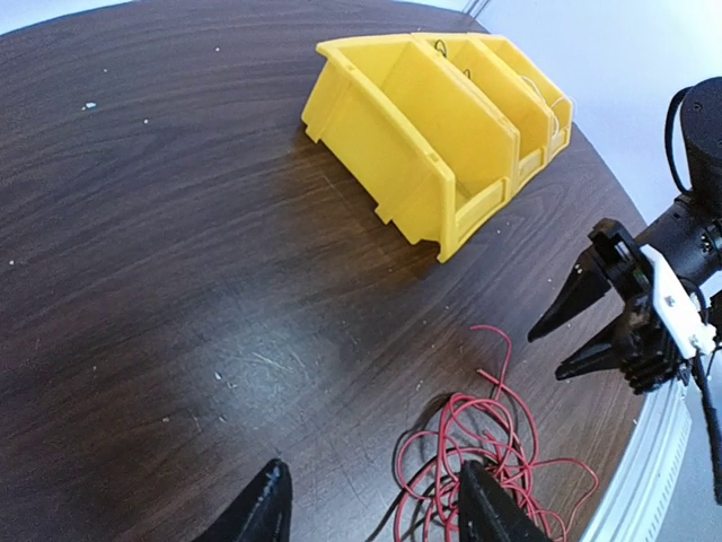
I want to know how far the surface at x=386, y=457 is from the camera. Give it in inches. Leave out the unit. 8.5
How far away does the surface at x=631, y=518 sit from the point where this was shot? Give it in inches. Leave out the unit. 11.0
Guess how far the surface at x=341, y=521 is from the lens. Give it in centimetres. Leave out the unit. 18.8
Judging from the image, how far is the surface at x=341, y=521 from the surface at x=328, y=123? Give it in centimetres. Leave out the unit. 27.7
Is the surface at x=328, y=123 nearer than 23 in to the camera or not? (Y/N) Y
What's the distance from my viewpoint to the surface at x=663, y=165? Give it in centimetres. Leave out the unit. 56.2
